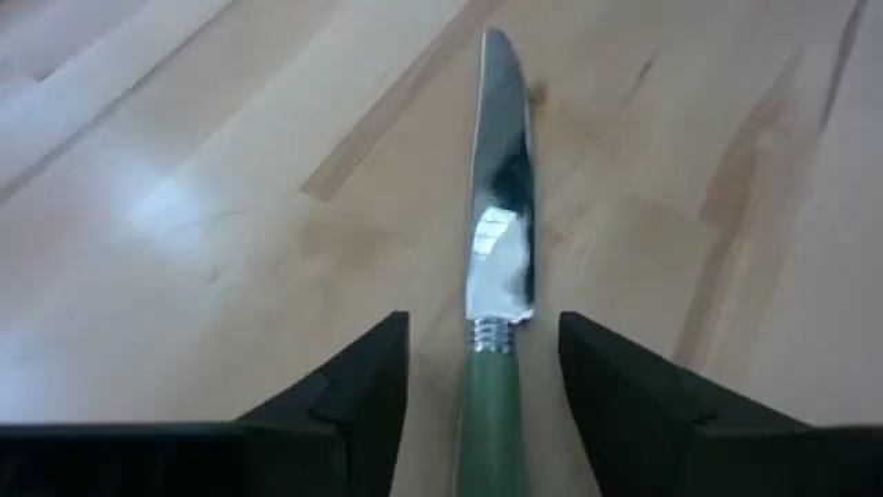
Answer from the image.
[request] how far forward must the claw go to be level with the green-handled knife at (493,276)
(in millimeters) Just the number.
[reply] 6
